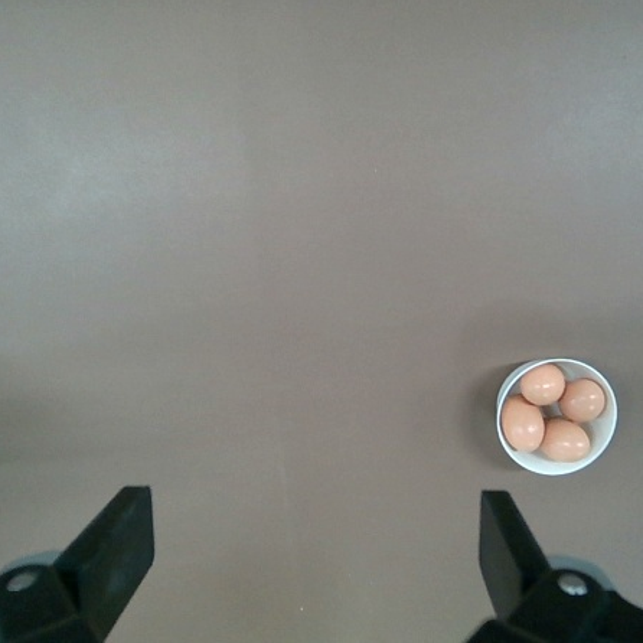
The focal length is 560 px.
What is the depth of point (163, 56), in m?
0.532
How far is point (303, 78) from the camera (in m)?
0.537
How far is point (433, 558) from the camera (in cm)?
60.9
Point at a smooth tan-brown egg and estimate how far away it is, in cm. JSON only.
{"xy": [542, 384], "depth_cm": 53.9}
